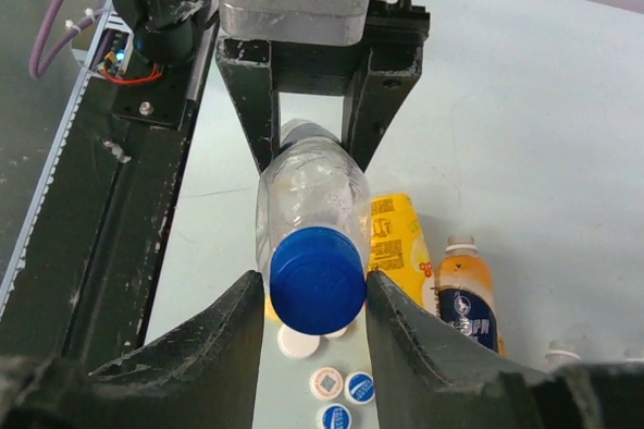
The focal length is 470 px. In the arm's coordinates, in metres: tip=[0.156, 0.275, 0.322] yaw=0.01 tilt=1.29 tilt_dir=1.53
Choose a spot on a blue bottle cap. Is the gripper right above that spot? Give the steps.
Blue bottle cap: at (316, 266)
Where the gripper would land: (312, 280)
Gap right in the image: about -0.001 m
Gap up in the image: about 0.001 m
Image right, in the arm's axes = (cos(yaw), sin(yaw)) = (cos(0.01), sin(0.01)) = (1.000, 0.010)
Image up, in the arm's axes = (-sin(yaw), cos(yaw)) = (-0.010, 1.000)
Move = gap right * image right + gap up * image up = -0.001 * (1.000, 0.010) + 0.001 * (-0.010, 1.000) = (-0.001, 0.001) m
Goal = tip + move = (0.156, 0.275) + (-0.001, 0.001) = (0.155, 0.276) m
Length of the move = sqrt((-0.001)^2 + 0.001^2) = 0.001 m
Lined up (within 0.02 m)? 0.001 < 0.02, so yes
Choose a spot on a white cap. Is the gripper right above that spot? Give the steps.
White cap: at (289, 343)
Where the gripper would land: (312, 280)
Gap right in the image: about 0.030 m, after correcting for the viewing angle (in raw pixels, the point is left of the landing spot)
Gap up in the image: about 0.027 m, after correcting for the viewing angle (in raw pixels, the point is below the landing spot)
Image right, in the arm's axes = (cos(yaw), sin(yaw)) = (cos(0.01), sin(0.01)) = (1.000, 0.010)
Image up, in the arm's axes = (-sin(yaw), cos(yaw)) = (-0.010, 1.000)
Move = gap right * image right + gap up * image up = 0.030 * (1.000, 0.010) + 0.027 * (-0.010, 1.000) = (0.030, 0.027) m
Goal = tip + move = (0.156, 0.275) + (0.030, 0.027) = (0.186, 0.302) m
Length of the move = sqrt(0.030^2 + 0.027^2) = 0.040 m
Lined up (within 0.02 m)? 0.040 >= 0.02, so no
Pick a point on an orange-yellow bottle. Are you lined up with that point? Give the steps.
Orange-yellow bottle: at (462, 277)
Where the gripper would land: (312, 280)
Gap right in the image: about 0.188 m
Gap up in the image: about 0.084 m
Image right, in the arm's axes = (cos(yaw), sin(yaw)) = (cos(0.01), sin(0.01)) = (1.000, 0.010)
Image up, in the arm's axes = (-sin(yaw), cos(yaw)) = (-0.010, 1.000)
Move = gap right * image right + gap up * image up = 0.188 * (1.000, 0.010) + 0.084 * (-0.010, 1.000) = (0.187, 0.086) m
Goal = tip + move = (0.156, 0.275) + (0.187, 0.086) = (0.343, 0.361) m
Length of the move = sqrt(0.187^2 + 0.086^2) = 0.206 m
Lined up (within 0.02 m)? 0.206 >= 0.02, so no
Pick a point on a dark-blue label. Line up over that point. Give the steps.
Dark-blue label: at (466, 313)
Where the gripper would land: (312, 280)
Gap right in the image: about 0.188 m
Gap up in the image: about 0.050 m, after correcting for the viewing angle (in raw pixels, the point is below the landing spot)
Image right, in the arm's axes = (cos(yaw), sin(yaw)) = (cos(0.01), sin(0.01)) = (1.000, 0.010)
Image up, in the arm's axes = (-sin(yaw), cos(yaw)) = (-0.010, 1.000)
Move = gap right * image right + gap up * image up = 0.188 * (1.000, 0.010) + 0.050 * (-0.010, 1.000) = (0.188, 0.052) m
Goal = tip + move = (0.156, 0.275) + (0.188, 0.052) = (0.344, 0.327) m
Length of the move = sqrt(0.188^2 + 0.052^2) = 0.195 m
Lined up before the move (within 0.02 m)? 0.195 >= 0.02, so no
